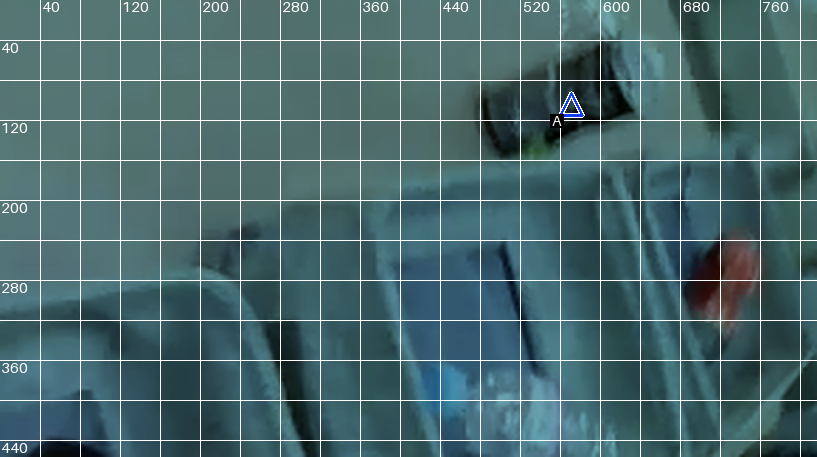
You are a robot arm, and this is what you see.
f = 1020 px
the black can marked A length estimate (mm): 133
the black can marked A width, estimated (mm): 53
